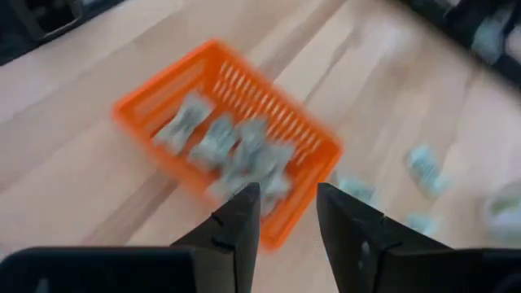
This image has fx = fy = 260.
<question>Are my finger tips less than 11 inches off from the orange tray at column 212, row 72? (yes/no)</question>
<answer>Yes</answer>
